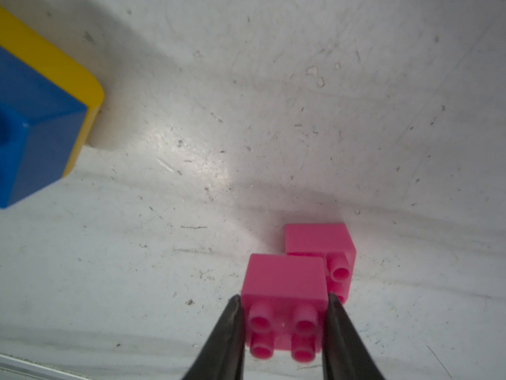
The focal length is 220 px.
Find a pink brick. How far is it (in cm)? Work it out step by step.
Position in the image: (285, 294)
Endpoints: (242, 306), (326, 310)
Apparent span = sqrt((326 - 242)^2 + (310 - 306)^2) = 84 px
Real span: about 2.8 cm
Depth = focal length * real span / apparent span = 220 * 2.8 / 84 = 7.3 cm
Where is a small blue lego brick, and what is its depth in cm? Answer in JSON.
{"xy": [28, 116], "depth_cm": 5.6}
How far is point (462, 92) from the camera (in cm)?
9.1
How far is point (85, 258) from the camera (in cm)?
11.9
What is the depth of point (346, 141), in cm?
9.8
